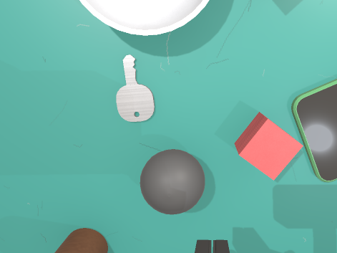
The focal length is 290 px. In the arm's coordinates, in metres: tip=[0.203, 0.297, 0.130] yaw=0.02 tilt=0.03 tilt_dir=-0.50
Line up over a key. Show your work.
Key: at (134, 95)
Where the gripper would land: (209, 187)
Error right in the image ~ -0.055 m
Error up in the image ~ 0.072 m
Image right, in the arm's axes = (cos(yaw), sin(yaw)) = (cos(0.02), sin(0.02)) = (1.000, 0.020)
Image up, in the arm's axes = (-sin(yaw), cos(yaw)) = (-0.020, 1.000)
Move = error right * image right + error up * image up = -0.055 * (1.000, 0.020) + 0.072 * (-0.020, 1.000) = (-0.056, 0.071) m
New position = tip + move = (0.203, 0.297) + (-0.056, 0.071) = (0.147, 0.368) m
Length of the move = sqrt((-0.056)**2 + 0.071**2) = 0.090 m
Lined up before the move (within 0.02 m)? 0.090 >= 0.02, so no
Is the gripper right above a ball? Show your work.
Ball: at (172, 181)
Where the gripper would land: (209, 187)
Error right in the image ~ -0.024 m
Error up in the image ~ 0.022 m
Image right, in the arm's axes = (cos(yaw), sin(yaw)) = (cos(0.02), sin(0.02)) = (1.000, 0.020)
Image up, in the arm's axes = (-sin(yaw), cos(yaw)) = (-0.020, 1.000)
Move = error right * image right + error up * image up = -0.024 * (1.000, 0.020) + 0.022 * (-0.020, 1.000) = (-0.024, 0.022) m
New position = tip + move = (0.203, 0.297) + (-0.024, 0.022) = (0.179, 0.319) m
Length of the move = sqrt((-0.024)**2 + 0.022**2) = 0.033 m
Lined up (within 0.02 m)? 0.033 >= 0.02, so no
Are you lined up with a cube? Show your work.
Cube: at (267, 146)
Where the gripper would land: (209, 187)
Error right in the image ~ 0.037 m
Error up in the image ~ 0.042 m
Image right, in the arm's axes = (cos(yaw), sin(yaw)) = (cos(0.02), sin(0.02)) = (1.000, 0.020)
Image up, in the arm's axes = (-sin(yaw), cos(yaw)) = (-0.020, 1.000)
Move = error right * image right + error up * image up = 0.037 * (1.000, 0.020) + 0.042 * (-0.020, 1.000) = (0.036, 0.043) m
New position = tip + move = (0.203, 0.297) + (0.036, 0.043) = (0.239, 0.340) m
Length of the move = sqrt(0.036**2 + 0.043**2) = 0.056 m
Lined up (within 0.02 m)? 0.056 >= 0.02, so no
